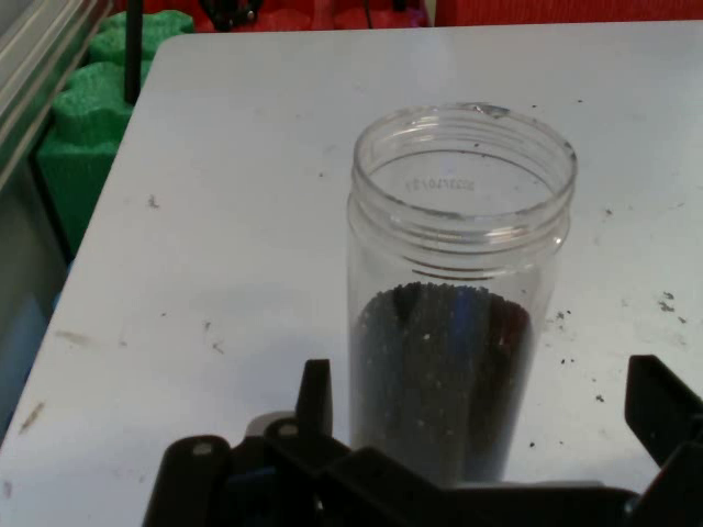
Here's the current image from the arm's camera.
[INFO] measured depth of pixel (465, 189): 8 inches
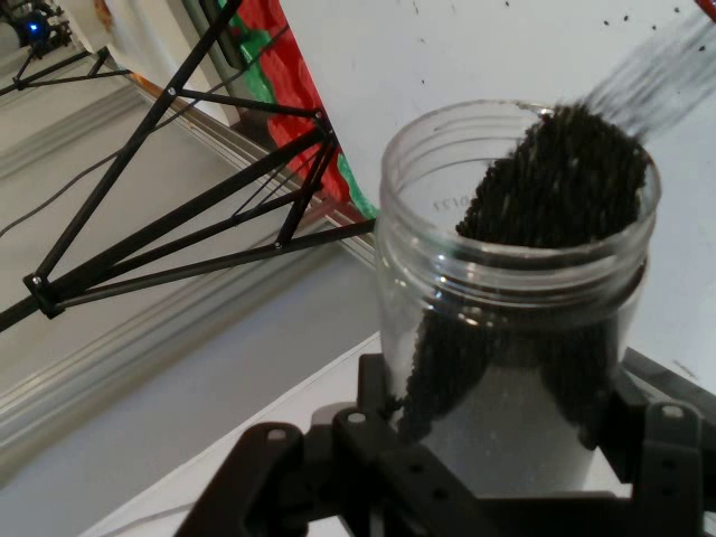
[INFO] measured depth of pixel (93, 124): 100 inches
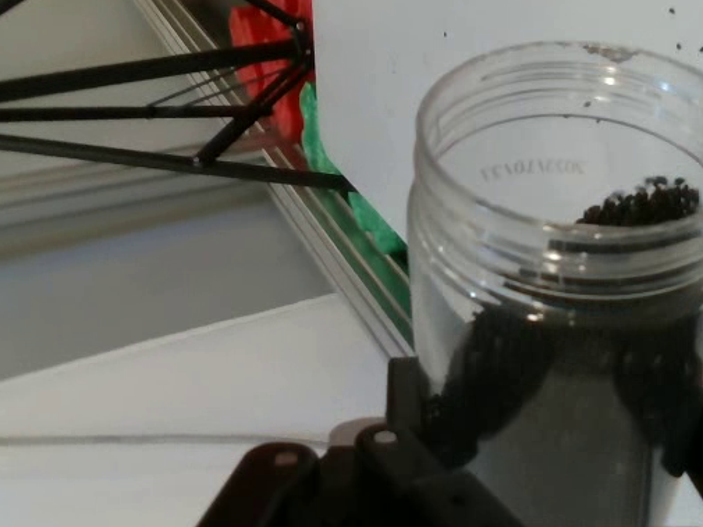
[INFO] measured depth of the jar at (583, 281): 5 inches
